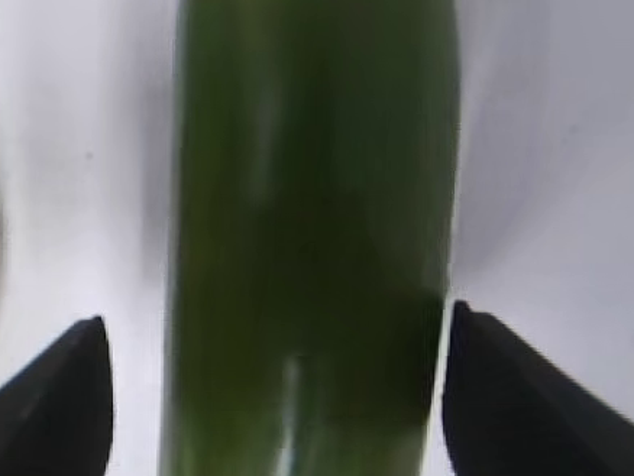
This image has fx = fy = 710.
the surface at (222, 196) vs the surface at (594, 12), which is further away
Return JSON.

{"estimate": "surface at (594, 12)"}

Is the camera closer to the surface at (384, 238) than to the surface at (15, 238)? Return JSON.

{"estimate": true}

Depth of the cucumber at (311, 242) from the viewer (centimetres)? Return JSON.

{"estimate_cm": 10.3}

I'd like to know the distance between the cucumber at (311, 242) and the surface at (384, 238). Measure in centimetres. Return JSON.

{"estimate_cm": 1.1}

